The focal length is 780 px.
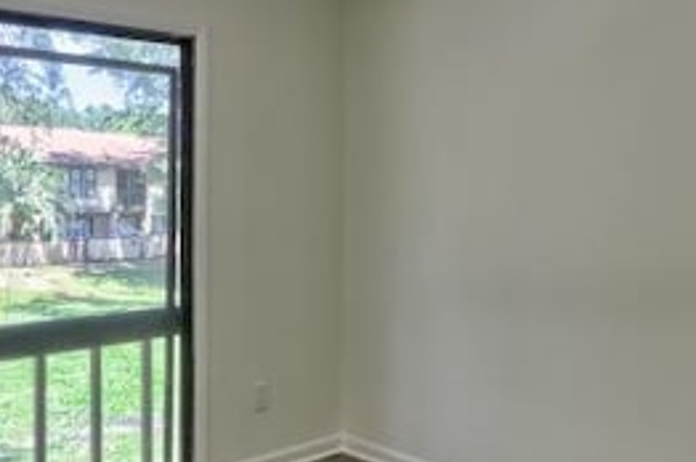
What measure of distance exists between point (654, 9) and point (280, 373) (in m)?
2.22

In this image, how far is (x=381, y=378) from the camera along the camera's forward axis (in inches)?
150

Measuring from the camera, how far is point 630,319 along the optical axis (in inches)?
114

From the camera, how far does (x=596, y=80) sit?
9.69 feet

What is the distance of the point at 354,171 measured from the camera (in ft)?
12.8

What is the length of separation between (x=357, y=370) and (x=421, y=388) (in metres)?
0.41

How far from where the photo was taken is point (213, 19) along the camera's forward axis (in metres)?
3.38

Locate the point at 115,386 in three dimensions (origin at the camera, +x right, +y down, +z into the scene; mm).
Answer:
(-980, 648, 3244)

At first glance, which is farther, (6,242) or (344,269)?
(344,269)

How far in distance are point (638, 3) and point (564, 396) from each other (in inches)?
58.5

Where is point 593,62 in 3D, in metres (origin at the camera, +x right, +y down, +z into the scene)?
(0.90, -0.63, 2.96)

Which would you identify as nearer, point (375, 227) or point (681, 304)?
point (681, 304)

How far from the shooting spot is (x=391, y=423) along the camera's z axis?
378 cm

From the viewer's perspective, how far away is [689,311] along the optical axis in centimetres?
275

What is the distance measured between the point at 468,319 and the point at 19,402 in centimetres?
186

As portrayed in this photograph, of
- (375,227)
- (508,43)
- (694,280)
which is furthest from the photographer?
(375,227)

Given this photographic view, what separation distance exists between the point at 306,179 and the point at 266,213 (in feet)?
0.96

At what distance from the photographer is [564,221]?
3086 millimetres

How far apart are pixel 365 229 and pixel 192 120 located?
3.36 ft

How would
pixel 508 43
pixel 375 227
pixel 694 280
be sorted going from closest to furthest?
pixel 694 280
pixel 508 43
pixel 375 227

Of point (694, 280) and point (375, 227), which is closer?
point (694, 280)

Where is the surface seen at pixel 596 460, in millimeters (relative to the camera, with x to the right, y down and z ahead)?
(918, 854, 3022)

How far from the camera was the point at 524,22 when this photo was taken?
3.17 meters
